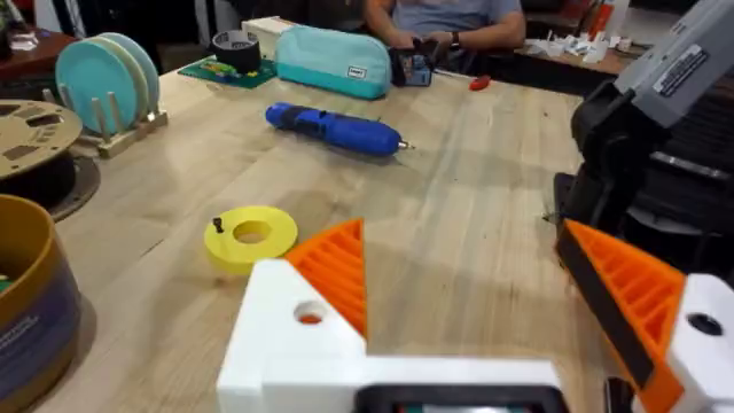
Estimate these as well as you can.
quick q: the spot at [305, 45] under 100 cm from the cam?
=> yes
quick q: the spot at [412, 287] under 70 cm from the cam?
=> yes
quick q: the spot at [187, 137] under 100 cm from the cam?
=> yes
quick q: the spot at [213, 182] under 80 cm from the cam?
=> yes
